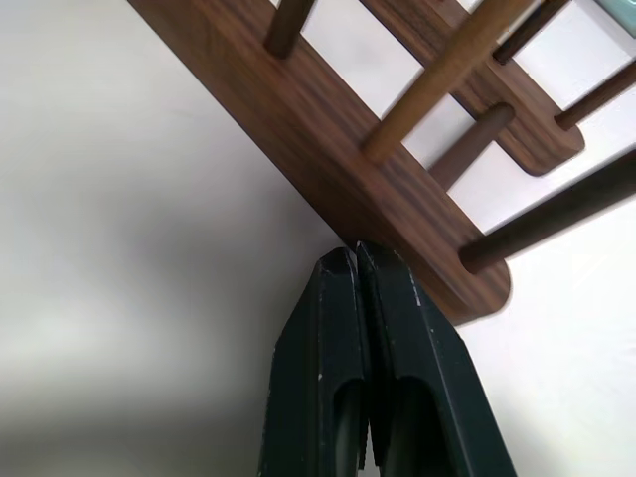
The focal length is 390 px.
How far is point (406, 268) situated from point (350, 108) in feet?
0.153

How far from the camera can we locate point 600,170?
0.067 metres

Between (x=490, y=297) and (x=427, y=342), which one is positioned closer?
(x=427, y=342)

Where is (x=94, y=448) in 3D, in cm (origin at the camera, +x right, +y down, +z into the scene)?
(-4.0, 3.9, 7.1)

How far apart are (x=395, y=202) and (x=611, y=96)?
125mm

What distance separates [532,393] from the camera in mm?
112

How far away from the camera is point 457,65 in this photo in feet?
0.239

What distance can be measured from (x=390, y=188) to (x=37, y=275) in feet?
0.259

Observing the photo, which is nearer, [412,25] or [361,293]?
[361,293]

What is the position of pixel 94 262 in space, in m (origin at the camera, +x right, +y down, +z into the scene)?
(-0.046, 0.005, 0.082)

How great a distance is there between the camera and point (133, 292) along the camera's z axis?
0.272ft

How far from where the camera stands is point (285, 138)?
0.105 m

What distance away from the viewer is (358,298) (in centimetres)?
7.4

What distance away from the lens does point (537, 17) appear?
15.1 centimetres

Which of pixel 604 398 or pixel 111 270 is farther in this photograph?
pixel 604 398

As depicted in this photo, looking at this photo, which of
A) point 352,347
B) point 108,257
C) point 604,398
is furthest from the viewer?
point 604,398

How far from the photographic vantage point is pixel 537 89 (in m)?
0.174

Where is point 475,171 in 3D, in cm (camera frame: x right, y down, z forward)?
(6.5, -2.7, 15.7)

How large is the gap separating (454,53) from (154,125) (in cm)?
7.5

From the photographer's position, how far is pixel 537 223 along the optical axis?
0.077m

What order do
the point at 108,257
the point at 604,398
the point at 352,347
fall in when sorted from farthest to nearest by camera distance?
the point at 604,398 → the point at 108,257 → the point at 352,347

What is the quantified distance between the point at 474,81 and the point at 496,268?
0.335 ft

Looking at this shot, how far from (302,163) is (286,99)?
0.055 feet
